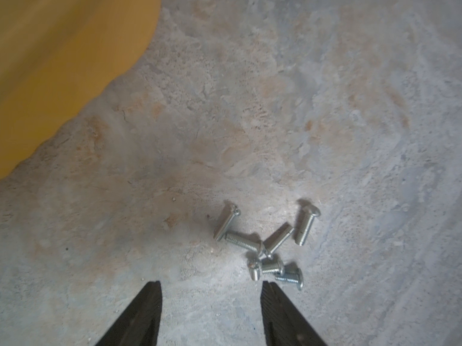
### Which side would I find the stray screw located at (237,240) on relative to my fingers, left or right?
Right

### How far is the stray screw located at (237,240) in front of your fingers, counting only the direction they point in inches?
1.0 inches

